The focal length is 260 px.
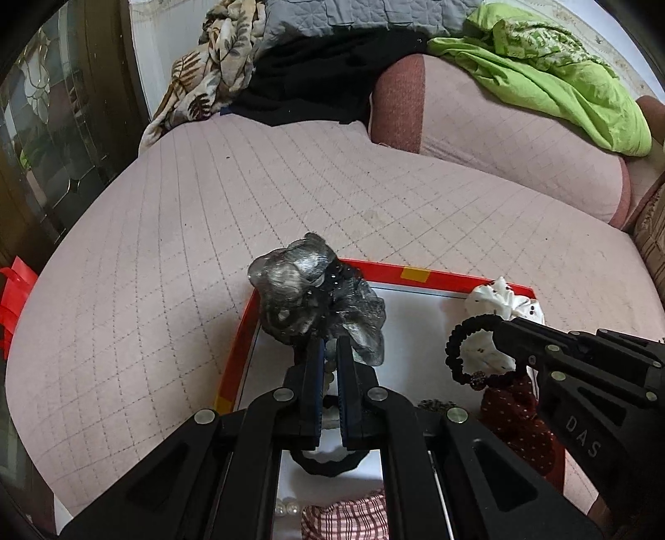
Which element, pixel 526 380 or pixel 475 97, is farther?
pixel 475 97

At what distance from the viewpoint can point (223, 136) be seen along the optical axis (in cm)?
42.7

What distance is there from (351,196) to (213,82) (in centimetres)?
48.4

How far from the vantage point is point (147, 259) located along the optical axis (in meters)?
0.246

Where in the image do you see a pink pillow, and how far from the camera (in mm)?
[499,137], 375 mm

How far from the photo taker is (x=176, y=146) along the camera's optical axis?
42.7cm

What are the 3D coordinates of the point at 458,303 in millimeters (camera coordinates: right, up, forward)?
(120, -24, 218)

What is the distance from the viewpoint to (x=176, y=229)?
0.277m

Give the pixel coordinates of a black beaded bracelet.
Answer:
[461,353]

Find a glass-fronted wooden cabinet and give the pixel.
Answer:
[50,137]

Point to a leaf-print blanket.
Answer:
(208, 71)

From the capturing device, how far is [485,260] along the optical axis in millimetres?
261

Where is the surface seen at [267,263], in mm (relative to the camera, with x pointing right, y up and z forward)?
(-37, 9, 147)

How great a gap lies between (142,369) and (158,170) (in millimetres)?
394

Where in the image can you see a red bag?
[13, 299]

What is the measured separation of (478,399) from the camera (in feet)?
0.529

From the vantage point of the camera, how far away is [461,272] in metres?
0.248

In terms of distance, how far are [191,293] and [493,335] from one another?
25.0 cm

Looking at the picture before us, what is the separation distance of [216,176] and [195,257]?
0.558 feet

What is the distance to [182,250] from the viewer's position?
25.5 cm

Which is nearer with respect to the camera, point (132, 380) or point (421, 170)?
point (132, 380)

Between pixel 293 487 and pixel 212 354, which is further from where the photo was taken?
pixel 212 354

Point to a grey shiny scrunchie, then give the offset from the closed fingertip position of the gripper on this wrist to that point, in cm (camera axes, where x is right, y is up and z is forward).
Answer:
[316, 299], offset (-0.9, 2.1, 2.9)
